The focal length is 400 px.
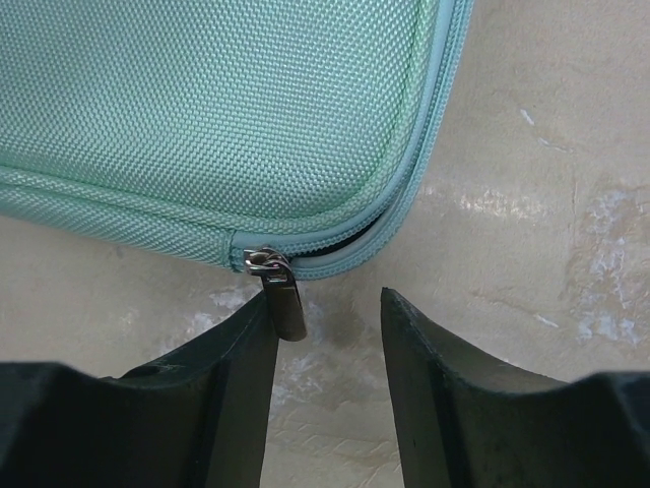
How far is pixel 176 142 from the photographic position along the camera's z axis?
0.109 meters

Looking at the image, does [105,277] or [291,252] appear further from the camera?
[105,277]

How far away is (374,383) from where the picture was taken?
0.660 feet

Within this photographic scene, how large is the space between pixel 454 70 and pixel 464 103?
0.300 ft

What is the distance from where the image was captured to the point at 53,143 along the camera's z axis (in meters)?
0.113

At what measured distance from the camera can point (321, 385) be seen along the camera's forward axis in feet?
0.666

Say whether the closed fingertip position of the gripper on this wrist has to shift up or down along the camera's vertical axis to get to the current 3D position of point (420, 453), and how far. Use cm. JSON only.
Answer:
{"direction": "down", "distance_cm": 2.5}

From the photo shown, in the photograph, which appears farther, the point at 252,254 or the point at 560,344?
the point at 560,344

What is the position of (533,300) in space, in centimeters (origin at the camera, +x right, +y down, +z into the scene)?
(9.8, 2.5, 19.4)

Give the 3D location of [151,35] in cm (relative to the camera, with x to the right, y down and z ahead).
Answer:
(-5.0, -5.9, 10.9)

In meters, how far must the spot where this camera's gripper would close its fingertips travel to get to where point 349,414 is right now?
0.085

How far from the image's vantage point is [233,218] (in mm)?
112

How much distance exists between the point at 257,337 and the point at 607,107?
0.638 ft

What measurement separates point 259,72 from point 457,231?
4.96 inches

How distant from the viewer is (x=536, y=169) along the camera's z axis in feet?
0.628

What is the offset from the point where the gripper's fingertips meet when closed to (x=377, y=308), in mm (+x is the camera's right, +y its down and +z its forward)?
(23, 11, 50)

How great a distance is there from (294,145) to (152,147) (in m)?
0.040

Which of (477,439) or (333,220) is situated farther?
(333,220)

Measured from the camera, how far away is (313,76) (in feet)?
0.344

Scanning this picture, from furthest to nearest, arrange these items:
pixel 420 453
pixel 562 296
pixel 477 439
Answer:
pixel 562 296 > pixel 420 453 > pixel 477 439

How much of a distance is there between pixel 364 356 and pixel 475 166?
108 millimetres

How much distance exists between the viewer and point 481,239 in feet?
0.638

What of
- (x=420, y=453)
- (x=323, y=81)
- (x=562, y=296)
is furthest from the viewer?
(x=562, y=296)

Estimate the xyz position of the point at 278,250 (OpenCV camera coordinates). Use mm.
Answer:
(-15, 0, 111)

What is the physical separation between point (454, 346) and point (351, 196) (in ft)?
0.152

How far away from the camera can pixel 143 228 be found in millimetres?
116

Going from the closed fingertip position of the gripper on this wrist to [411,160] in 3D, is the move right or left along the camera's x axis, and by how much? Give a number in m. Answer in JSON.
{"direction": "right", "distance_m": 0.023}
